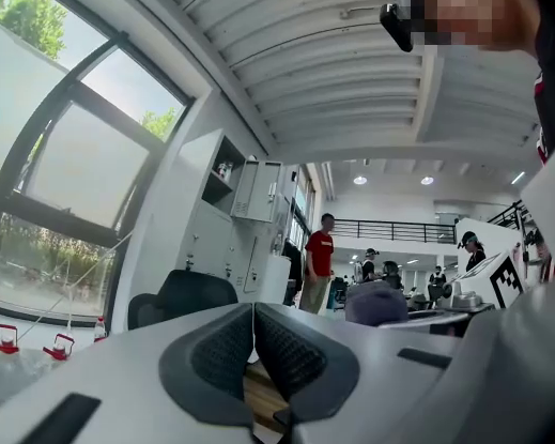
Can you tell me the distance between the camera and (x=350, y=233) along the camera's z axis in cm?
631.6

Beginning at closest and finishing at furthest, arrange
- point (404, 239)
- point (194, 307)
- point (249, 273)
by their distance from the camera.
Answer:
point (194, 307) < point (249, 273) < point (404, 239)

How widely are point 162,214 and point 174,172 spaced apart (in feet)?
0.979

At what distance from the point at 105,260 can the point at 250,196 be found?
1.196m

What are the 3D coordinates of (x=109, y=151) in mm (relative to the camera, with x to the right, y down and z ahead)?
(-1224, -545, 771)

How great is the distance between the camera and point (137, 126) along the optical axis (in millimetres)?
884

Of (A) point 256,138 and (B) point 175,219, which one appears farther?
(A) point 256,138

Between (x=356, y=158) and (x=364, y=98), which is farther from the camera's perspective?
(x=356, y=158)

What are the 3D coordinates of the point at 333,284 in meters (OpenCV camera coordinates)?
(1.802, 1.958, 4.952)

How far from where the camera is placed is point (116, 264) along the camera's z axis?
0.812 metres

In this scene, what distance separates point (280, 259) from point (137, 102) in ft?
6.537

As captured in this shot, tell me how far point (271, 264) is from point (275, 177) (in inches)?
32.90

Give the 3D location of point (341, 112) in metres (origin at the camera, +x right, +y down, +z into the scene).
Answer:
(0.786, -1.272, 1.683)

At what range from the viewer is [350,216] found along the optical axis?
631.7 cm

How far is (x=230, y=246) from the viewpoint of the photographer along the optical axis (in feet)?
3.142

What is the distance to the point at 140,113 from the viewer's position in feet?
3.023

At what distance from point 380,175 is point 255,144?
19.310ft

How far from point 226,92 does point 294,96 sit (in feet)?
2.500

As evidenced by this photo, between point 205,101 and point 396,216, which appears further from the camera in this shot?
point 396,216

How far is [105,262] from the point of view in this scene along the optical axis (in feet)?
2.573

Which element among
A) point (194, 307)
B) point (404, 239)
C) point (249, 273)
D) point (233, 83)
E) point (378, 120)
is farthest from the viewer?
point (404, 239)

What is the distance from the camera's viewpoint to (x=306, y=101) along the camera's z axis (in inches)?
64.06

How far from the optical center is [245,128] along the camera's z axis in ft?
5.960
